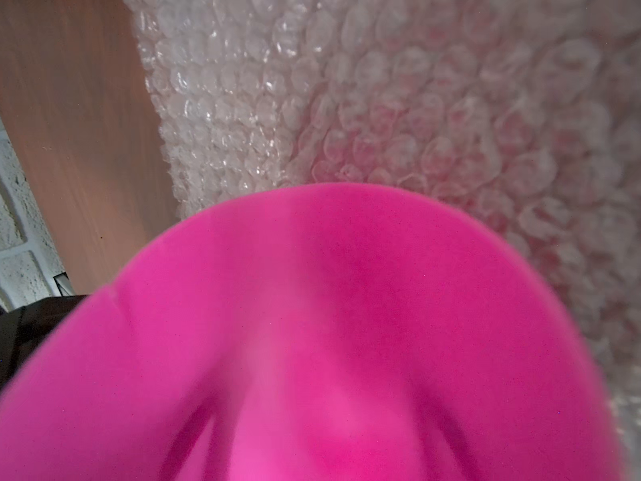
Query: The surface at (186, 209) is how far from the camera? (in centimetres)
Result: 13.9 cm
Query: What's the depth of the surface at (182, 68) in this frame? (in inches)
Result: 4.1 in
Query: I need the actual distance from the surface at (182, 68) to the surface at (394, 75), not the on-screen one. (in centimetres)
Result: 8.4 cm
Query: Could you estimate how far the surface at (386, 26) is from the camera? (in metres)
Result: 0.063 m
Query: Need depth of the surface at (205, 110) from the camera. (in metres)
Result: 0.105 m
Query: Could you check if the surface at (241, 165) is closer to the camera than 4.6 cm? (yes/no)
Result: No
